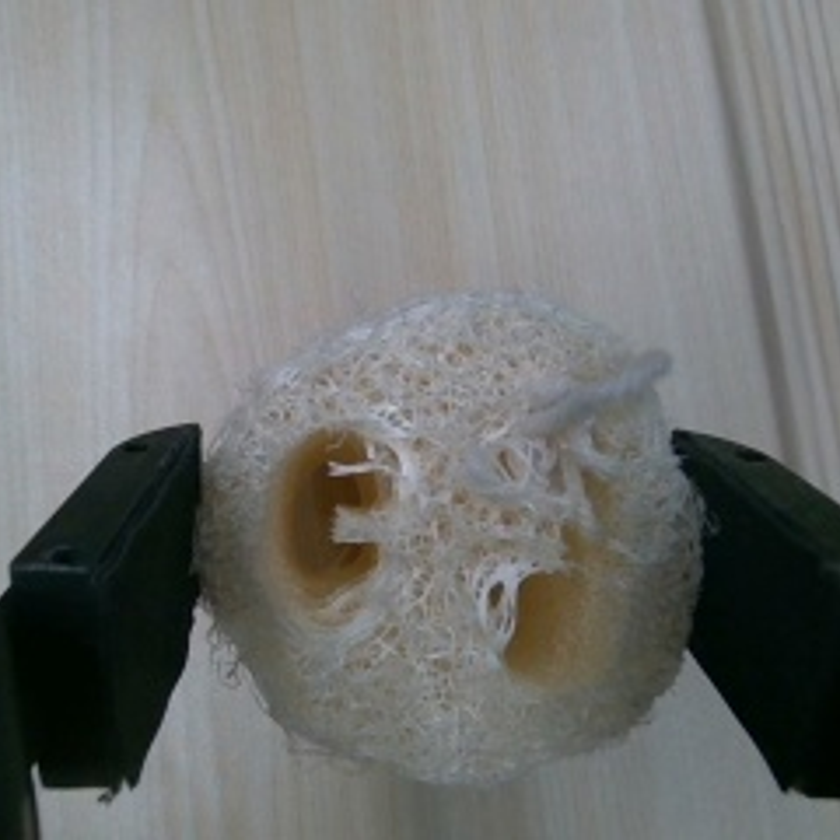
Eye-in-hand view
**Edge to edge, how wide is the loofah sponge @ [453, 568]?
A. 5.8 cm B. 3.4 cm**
A

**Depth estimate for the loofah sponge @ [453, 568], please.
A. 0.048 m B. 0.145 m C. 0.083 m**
C

